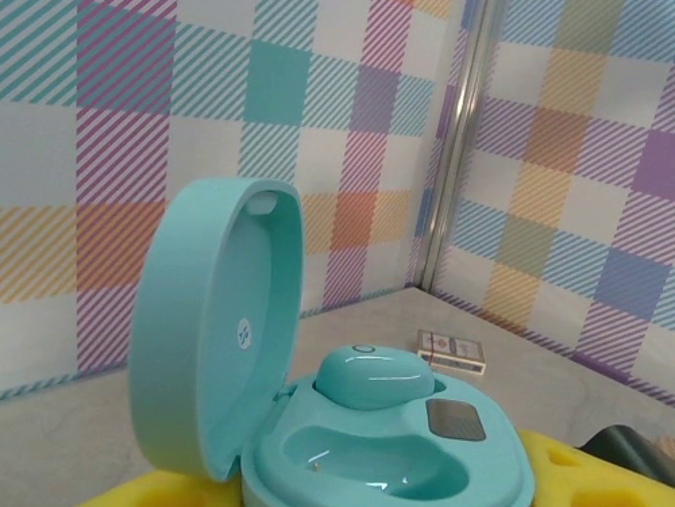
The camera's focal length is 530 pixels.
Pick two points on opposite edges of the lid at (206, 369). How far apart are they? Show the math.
True size: about 3.5 cm
Edges: (189, 474), (238, 179)
Size in the image = sqrt((238 - 189)^2 + (474 - 179)^2) = 299 px
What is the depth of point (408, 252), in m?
0.952
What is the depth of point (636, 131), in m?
0.756
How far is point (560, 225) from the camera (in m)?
0.843
